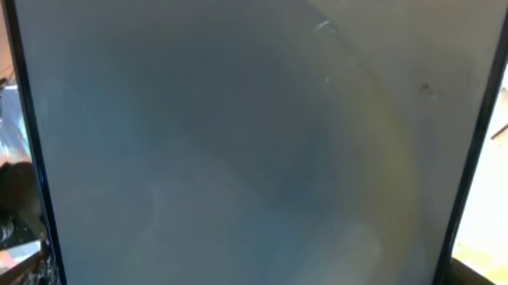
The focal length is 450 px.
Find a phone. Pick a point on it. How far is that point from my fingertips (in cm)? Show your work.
Where the fingertips would meet: at (247, 274), depth ≈ 9.5 cm
Phone: at (265, 9), depth ≈ 6.8 cm
Forward = object depth − fingertip depth = 6.8 − 9.5 = -2.7 cm
Right of the fingertips ≈ 0.3 cm
Down from the fingertips ≈ -5.0 cm
Straight-line distance = √(forward² + right² + down²) = √((-2.7)² + 0.3² + (-5.0)²) = 5.7 cm
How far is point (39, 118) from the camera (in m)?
0.076
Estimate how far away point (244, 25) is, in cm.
6.9
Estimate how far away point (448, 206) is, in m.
0.078
